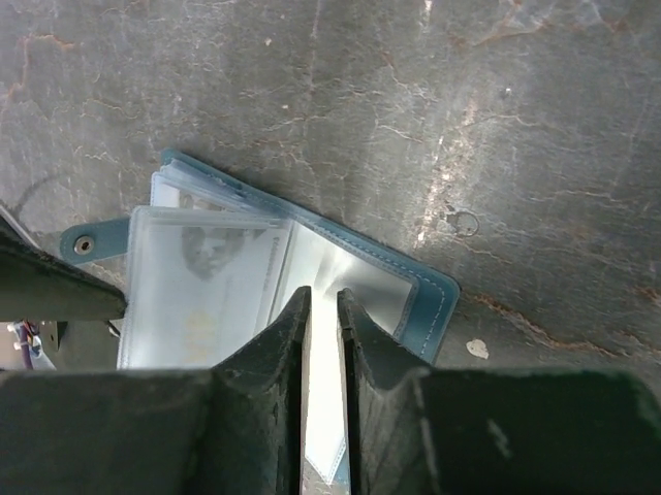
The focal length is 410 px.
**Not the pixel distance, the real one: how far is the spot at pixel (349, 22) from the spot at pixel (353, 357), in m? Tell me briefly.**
Roughly 0.109 meters in a straight line.

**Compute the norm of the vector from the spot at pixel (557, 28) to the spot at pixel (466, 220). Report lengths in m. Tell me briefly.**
Around 0.054 meters, point to point.

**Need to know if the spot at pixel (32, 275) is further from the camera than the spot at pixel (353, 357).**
yes

